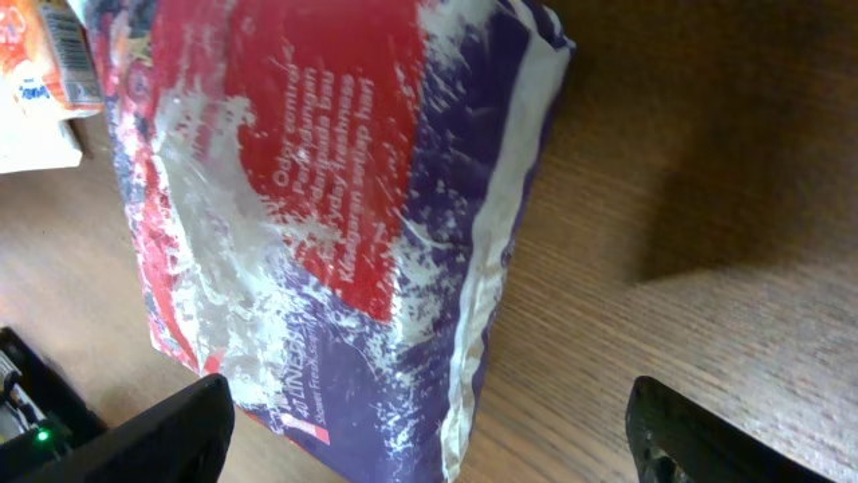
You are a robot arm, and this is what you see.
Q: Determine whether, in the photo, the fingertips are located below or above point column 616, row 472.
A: above
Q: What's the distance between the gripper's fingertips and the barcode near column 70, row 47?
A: about 250 millimeters
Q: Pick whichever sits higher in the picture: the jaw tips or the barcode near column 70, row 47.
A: the barcode near column 70, row 47
